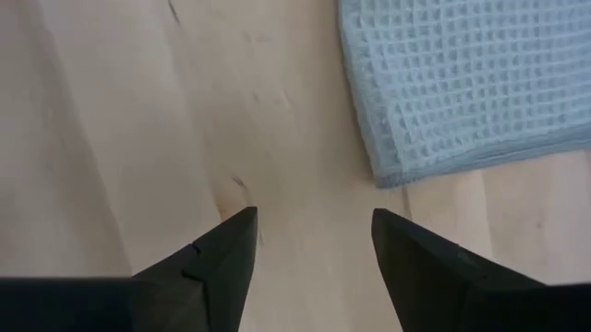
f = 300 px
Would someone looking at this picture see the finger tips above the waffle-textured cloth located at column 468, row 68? nope
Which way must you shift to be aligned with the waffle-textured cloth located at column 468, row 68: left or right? right
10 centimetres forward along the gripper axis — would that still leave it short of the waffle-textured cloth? nope
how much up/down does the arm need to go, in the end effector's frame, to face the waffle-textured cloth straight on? up by 5.0 centimetres
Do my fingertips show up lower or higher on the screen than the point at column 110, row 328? higher
